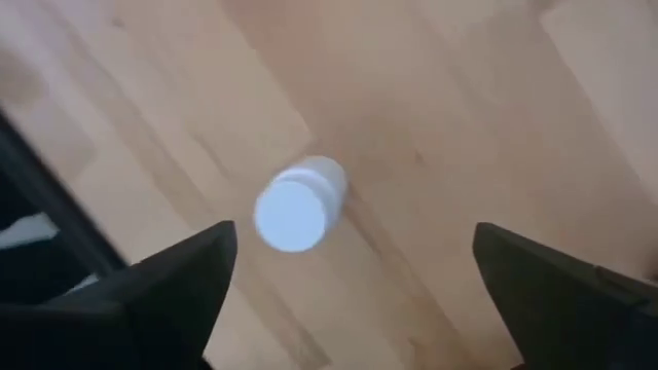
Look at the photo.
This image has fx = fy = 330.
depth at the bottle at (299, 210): 14.8 centimeters
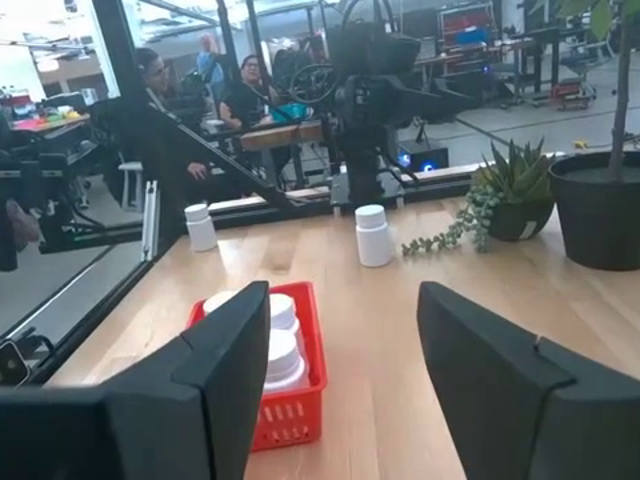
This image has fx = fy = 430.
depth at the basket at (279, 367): 28.2 centimeters
